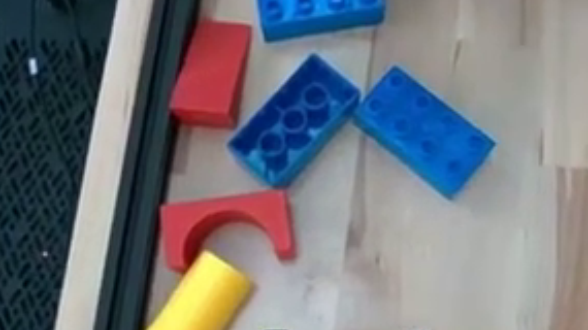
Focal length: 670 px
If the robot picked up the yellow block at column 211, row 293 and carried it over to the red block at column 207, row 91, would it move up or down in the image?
up
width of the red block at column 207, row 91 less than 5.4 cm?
Yes.
